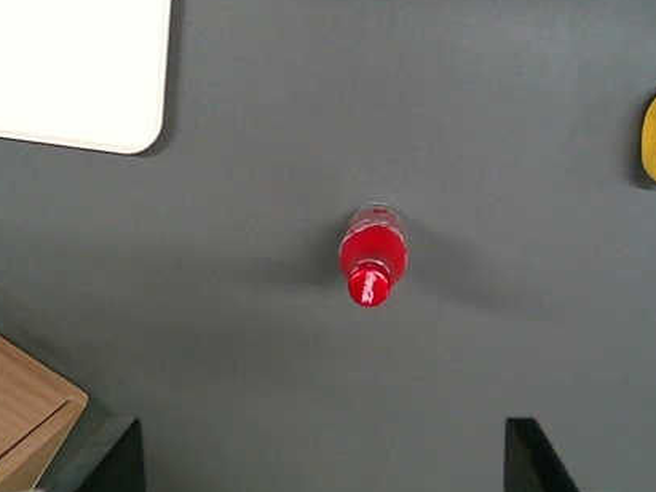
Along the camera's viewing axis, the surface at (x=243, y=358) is 63cm out.
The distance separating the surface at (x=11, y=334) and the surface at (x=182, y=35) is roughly 35cm.
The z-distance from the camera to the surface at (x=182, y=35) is 56cm.
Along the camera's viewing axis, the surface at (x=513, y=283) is 58cm out.
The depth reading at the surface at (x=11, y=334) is 65cm.
